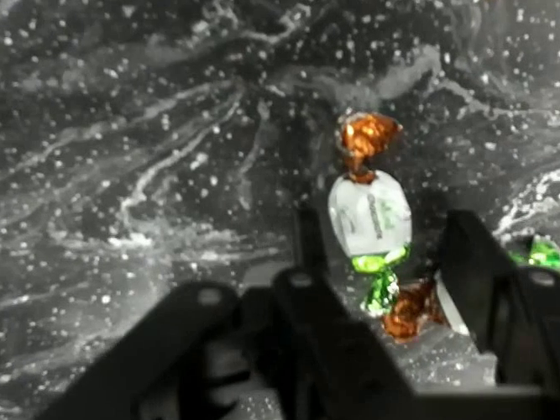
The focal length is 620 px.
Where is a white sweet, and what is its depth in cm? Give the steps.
Location: (367, 205)
Opposite edges: (331, 220), (408, 207)
Size in pixels = √((408 - 331)² + (220 - 207)²) = 78 px
True size ≈ 2.1 cm
Depth = focal length · true size / size in pixels = 620 · 2.1 / 78 = 16.7 cm
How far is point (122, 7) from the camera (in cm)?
14.6
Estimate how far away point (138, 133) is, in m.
0.16
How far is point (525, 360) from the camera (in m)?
0.11
